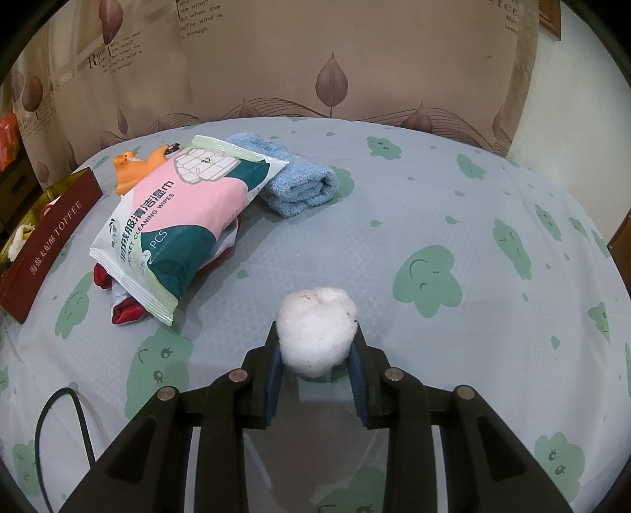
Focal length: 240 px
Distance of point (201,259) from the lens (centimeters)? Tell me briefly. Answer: Point (201,259) sits 12.7 centimeters from the camera.
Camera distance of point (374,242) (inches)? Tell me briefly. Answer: In camera coordinates, point (374,242) has a depth of 6.6 inches.
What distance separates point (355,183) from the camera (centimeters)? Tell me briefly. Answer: Relative to the camera, point (355,183) sits at a depth of 21.9 centimeters.
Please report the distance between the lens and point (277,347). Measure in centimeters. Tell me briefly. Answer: Point (277,347) has a depth from the camera of 9.6 centimeters.
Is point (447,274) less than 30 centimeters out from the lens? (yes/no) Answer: Yes
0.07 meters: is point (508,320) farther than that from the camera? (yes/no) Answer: Yes
